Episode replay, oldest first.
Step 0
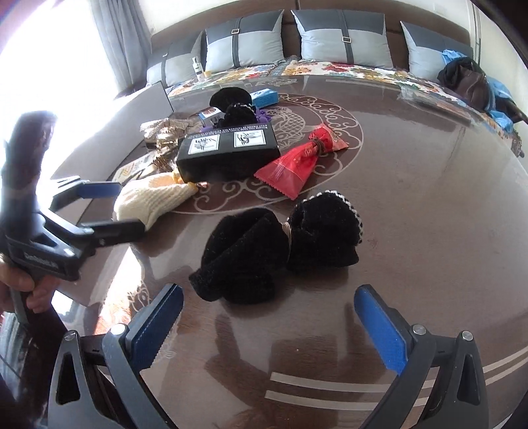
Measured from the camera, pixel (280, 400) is 0.092 m away.
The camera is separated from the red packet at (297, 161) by 0.177 m.
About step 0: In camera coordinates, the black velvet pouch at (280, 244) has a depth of 0.121 m.
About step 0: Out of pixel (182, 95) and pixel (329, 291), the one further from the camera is pixel (182, 95).
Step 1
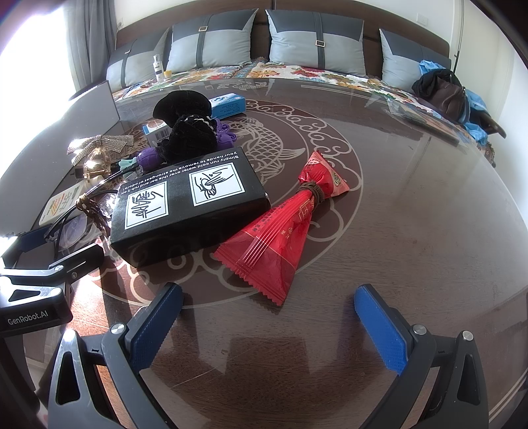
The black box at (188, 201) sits 0.111 m from the camera.
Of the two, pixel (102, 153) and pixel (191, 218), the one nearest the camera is pixel (191, 218).
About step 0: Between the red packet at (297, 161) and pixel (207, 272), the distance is 0.123 m.
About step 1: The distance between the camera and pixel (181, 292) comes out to 0.107 m.
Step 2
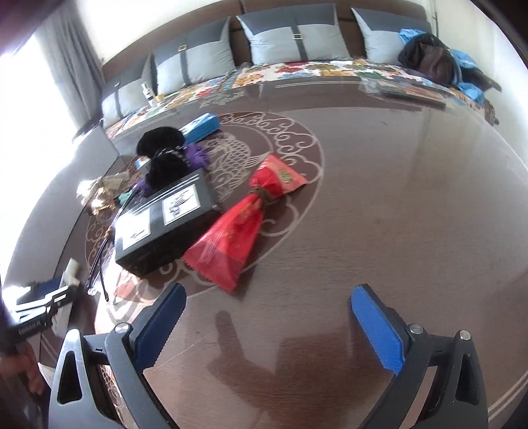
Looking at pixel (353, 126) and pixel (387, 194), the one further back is pixel (353, 126).
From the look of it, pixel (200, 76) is 0.915 m from the camera.
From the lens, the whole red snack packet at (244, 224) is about 0.140 m away.
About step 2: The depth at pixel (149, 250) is 0.140 m.
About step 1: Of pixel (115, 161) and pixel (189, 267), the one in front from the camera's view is pixel (189, 267).
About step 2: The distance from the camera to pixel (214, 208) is 0.142 m.
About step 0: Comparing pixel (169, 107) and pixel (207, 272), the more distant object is pixel (169, 107).
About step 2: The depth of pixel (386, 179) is 0.166 m.
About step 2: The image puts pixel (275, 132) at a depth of 0.248 m.
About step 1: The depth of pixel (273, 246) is 0.104 m.
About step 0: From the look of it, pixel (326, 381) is 0.095 m from the camera.
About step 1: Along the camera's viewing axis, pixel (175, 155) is 0.146 m out.
